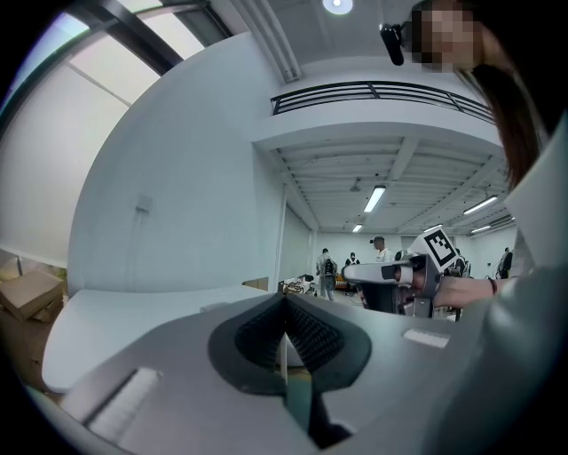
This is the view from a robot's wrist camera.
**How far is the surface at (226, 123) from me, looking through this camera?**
Close to 110.7 cm.

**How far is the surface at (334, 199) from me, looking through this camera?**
Close to 339.0 cm.

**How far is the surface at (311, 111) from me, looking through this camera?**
Close to 127.6 cm.

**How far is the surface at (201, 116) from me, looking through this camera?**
Close to 83.4 cm.

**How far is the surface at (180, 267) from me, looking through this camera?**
Close to 77.2 cm.

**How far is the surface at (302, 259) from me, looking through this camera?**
Close to 451.3 cm.

